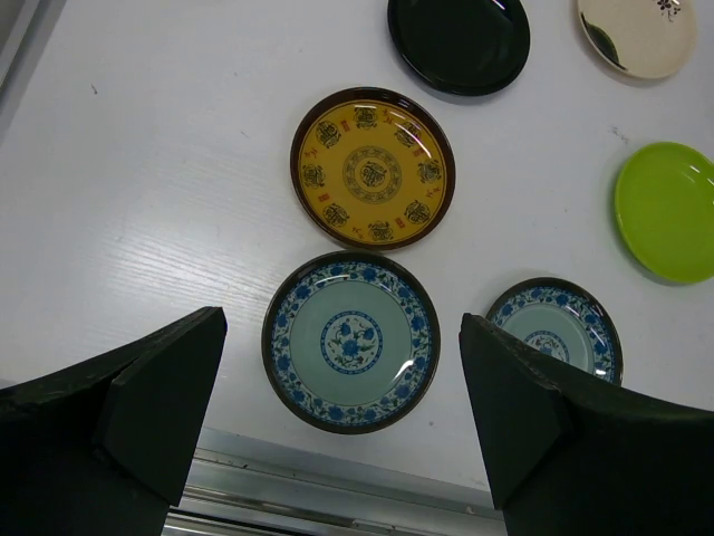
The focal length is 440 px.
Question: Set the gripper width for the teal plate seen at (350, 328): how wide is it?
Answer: 0.150 m

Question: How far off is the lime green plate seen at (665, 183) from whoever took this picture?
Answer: 0.467 m

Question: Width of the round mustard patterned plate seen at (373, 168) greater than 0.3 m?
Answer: no

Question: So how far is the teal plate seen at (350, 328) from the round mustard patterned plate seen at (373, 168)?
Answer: 0.147 m

